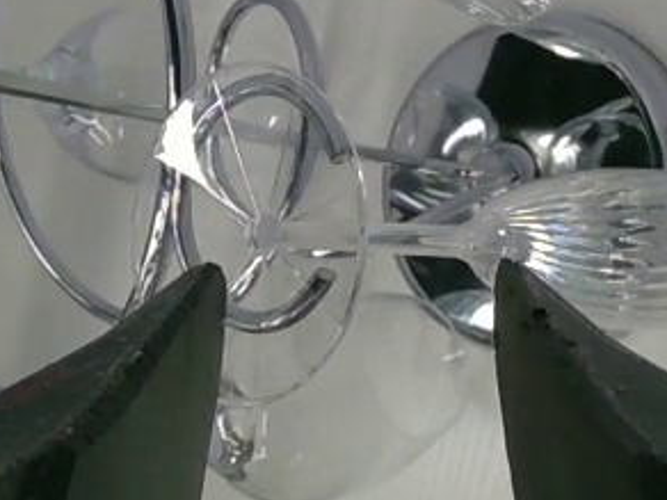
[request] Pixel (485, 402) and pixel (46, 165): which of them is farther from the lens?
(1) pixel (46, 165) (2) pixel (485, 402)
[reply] 1
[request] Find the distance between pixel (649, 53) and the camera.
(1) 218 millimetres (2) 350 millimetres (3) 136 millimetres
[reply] 2
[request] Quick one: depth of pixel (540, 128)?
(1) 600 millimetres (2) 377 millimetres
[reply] 2
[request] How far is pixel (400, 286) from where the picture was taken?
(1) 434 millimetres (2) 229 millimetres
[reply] 1
